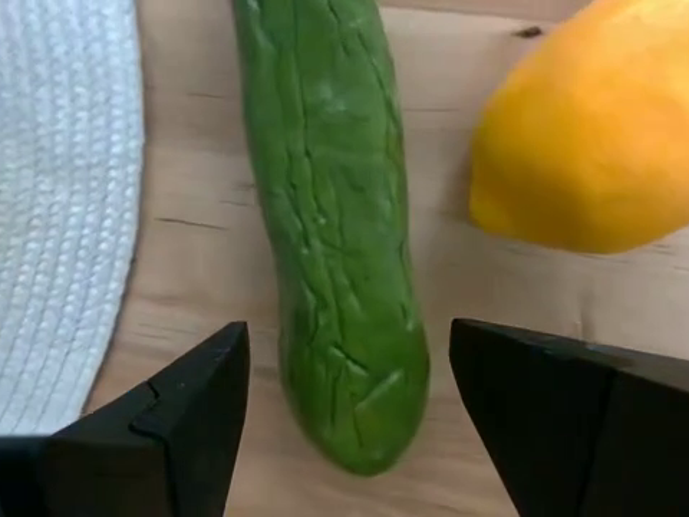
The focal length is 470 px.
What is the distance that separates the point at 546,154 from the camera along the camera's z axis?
9.2 centimetres

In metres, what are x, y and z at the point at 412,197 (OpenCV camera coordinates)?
(0.019, -0.017, 0.134)

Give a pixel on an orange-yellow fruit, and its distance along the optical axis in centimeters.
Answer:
(623, 122), 8.6 centimeters

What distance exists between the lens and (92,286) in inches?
5.30

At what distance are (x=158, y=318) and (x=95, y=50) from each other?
0.080 m

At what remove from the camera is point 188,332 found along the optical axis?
0.455ft

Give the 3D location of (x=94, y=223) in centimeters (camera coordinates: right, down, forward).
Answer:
(-7.5, -1.1, 13.3)

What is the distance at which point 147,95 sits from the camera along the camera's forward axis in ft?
0.429

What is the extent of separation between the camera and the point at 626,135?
8.6cm

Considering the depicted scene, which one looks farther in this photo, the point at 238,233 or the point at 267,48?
the point at 238,233

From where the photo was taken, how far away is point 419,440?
138 mm

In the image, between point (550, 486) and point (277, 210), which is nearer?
point (550, 486)

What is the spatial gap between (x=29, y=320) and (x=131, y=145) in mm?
64

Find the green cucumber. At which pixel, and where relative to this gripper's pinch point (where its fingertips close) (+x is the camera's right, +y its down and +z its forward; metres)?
[335, 216], offset (-0.004, -0.027, -0.014)

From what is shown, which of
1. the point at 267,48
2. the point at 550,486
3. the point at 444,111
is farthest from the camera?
the point at 444,111

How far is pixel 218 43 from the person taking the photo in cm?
12.9

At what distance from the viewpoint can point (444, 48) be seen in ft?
0.423

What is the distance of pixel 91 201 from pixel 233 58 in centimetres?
5.9

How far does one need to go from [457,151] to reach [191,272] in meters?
0.084
